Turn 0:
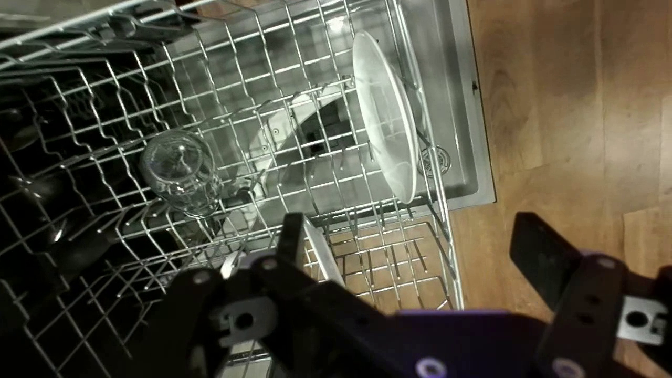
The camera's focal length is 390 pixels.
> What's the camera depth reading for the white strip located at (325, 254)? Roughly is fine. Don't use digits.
Fifty-one centimetres
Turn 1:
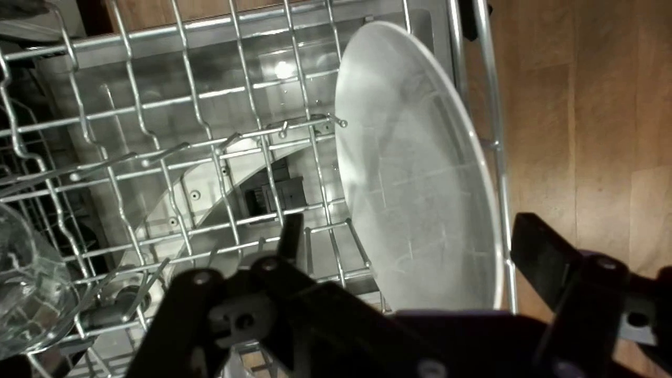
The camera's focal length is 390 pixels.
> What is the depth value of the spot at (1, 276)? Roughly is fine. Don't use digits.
Twenty centimetres
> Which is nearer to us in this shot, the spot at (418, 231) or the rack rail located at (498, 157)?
The rack rail located at (498, 157)
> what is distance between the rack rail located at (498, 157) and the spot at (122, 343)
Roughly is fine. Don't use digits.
Thirty-seven centimetres
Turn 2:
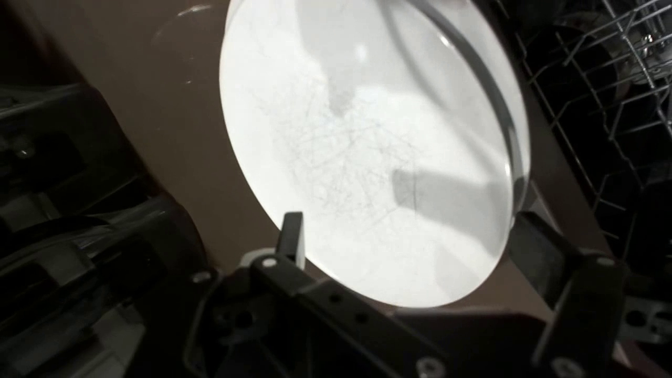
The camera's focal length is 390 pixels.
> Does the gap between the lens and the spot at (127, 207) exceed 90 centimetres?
No
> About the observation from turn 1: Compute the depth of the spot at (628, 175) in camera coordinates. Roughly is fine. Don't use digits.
Ninety-eight centimetres
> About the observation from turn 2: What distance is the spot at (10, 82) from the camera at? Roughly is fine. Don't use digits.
Fifty-six centimetres
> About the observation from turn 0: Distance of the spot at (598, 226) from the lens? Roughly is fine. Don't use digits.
One hundred nineteen centimetres
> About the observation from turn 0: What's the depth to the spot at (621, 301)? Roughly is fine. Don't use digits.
Nine centimetres
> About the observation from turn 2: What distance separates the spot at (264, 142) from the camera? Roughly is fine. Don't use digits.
Twenty-three centimetres
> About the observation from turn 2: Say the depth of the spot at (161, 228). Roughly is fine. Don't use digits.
Fifty-two centimetres
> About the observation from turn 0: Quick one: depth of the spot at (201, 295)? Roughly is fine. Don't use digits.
Ten centimetres
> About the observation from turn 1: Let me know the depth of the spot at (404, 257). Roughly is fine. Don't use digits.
Twenty-seven centimetres
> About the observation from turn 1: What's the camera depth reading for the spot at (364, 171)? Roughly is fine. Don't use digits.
Thirty centimetres
